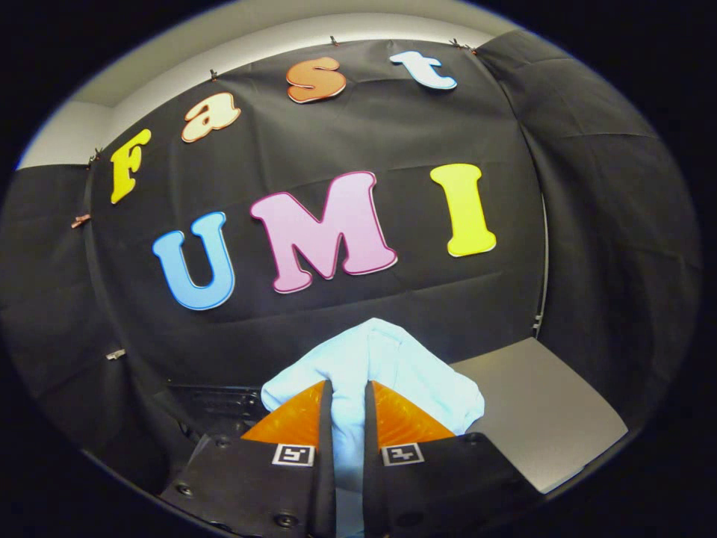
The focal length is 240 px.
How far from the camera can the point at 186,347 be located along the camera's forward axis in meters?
0.68

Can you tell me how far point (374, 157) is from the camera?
2.030 ft

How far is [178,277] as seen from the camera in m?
0.65

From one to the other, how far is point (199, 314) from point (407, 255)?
68.5cm

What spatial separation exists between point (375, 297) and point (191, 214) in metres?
0.65

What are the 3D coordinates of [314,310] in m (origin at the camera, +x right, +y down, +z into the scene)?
(-0.127, 0.136, 0.683)

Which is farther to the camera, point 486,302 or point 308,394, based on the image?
point 486,302

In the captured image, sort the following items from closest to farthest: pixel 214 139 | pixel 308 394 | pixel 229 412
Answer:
pixel 308 394 < pixel 229 412 < pixel 214 139

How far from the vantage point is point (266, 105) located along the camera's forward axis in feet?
1.91

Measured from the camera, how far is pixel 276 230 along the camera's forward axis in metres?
0.65

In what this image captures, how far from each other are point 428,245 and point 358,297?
0.838 feet

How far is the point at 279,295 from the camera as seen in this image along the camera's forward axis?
67.4 centimetres

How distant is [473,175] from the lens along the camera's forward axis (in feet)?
2.02

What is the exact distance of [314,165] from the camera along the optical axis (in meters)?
0.62

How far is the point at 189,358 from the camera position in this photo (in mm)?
693

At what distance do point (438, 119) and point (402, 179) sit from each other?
10.81 inches

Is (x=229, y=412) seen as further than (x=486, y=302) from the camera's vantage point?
No

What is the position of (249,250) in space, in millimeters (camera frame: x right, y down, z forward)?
(-314, -63, 654)

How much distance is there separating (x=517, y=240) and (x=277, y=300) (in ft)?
2.51

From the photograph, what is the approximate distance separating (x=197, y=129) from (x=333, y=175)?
1.871 ft

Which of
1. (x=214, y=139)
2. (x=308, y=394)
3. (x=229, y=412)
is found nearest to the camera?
(x=308, y=394)

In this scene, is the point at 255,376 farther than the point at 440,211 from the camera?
Yes

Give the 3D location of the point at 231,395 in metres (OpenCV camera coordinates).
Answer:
(-0.250, 0.284, 0.374)
